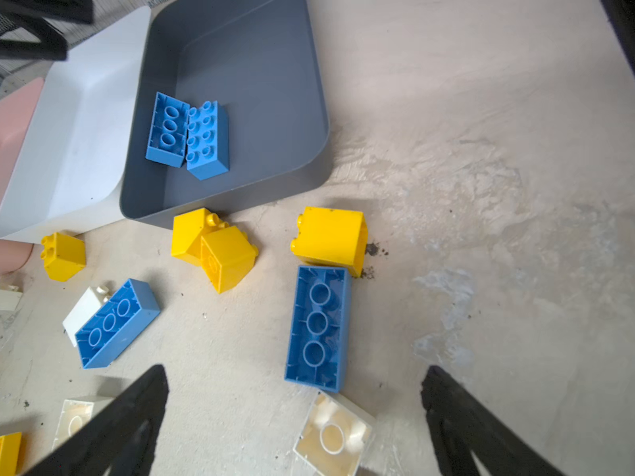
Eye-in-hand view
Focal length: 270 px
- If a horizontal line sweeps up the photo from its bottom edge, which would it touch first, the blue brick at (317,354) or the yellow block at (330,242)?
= the blue brick
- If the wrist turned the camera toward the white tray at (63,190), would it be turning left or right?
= left
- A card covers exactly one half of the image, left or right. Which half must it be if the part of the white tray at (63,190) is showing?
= right
